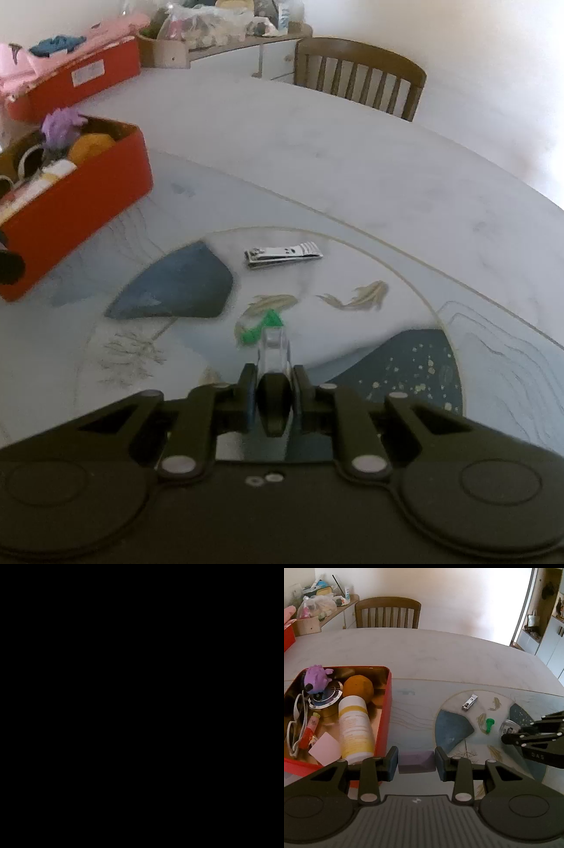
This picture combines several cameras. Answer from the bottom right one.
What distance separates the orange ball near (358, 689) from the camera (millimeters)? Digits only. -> 230
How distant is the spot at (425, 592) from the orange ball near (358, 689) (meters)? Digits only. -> 1.062
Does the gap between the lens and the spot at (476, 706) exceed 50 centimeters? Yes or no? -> No.
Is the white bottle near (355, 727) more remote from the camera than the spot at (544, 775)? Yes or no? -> No.
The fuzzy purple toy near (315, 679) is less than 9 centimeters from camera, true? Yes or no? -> No.
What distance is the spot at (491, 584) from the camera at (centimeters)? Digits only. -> 86.0
